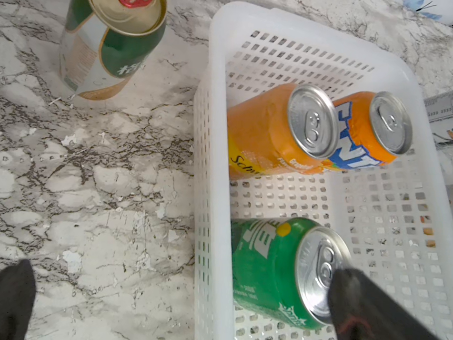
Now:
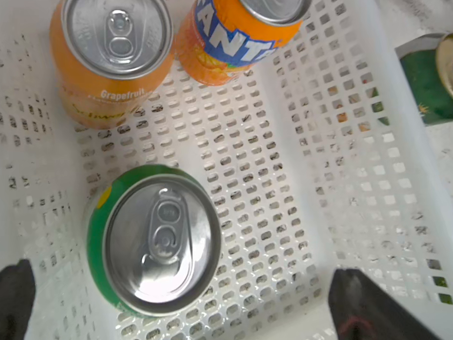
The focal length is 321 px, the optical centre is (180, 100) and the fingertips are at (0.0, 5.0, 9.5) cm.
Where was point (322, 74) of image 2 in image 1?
[384, 193]
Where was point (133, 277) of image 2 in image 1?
[303, 289]
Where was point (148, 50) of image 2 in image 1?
[324, 142]
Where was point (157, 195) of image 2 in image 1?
[324, 240]
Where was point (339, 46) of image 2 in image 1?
[403, 177]
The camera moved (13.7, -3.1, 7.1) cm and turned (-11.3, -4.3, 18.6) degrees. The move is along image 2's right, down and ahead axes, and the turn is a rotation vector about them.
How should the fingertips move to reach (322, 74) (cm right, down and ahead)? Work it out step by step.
Same point in image 1: (384, 193)
Lens distortion: small
With the camera's turn undone = (384, 193) rotated by (11.3, 4.3, -18.6) degrees = (425, 56)
Disparity in x = 425 - 322 = 103 px
Pixels from centre = 425 - 180 = 245 px
Depth = (focal length * move right - pixels from centre * move ahead) / disparity = (321 * 13.7 - 245 * 7.1) / 103 = (4397.7 - 1739.5) / 103 = 2658.2 / 103 = 25.8 cm
Right of the camera = (x - centre x) * depth / focal length = (322 - 180) * 25.8 / 321 = 11.4 cm
Down from the camera = (y - centre y) * depth / focal length = (74 - 100) * 25.8 / 321 = -2.1 cm
Offset = (right, down, depth) - fingertips = (11.4, -2.1, 25.8) - (0.0, 5.0, 9.5) = (11.4, -7.1, 16.3) cm
Between the fingers? no
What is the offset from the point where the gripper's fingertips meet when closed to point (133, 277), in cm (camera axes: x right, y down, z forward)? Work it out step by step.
Same point in image 1: (303, 289)
Lens distortion: small
With the camera's turn undone = (303, 289) rotated by (11.3, 4.3, -18.6) degrees = (363, 169)
Disparity in x = 363 - 133 = 230 px
Pixels from centre = 363 - 180 = 183 px
Depth = (focal length * move right - pixels from centre * move ahead) / disparity = (321 * 13.7 - 183 * 7.1) / 230 = (4397.7 - 1299.3) / 230 = 3098.4 / 230 = 13.5 cm
Right of the camera ≈ -2.0 cm
Down from the camera ≈ 7.0 cm
Offset = (right, down, depth) - fingertips = (-2.0, 7.0, 13.5) - (0.0, 5.0, 9.5) = (-2.0, 2.0, 4.0) cm
Between the fingers? no
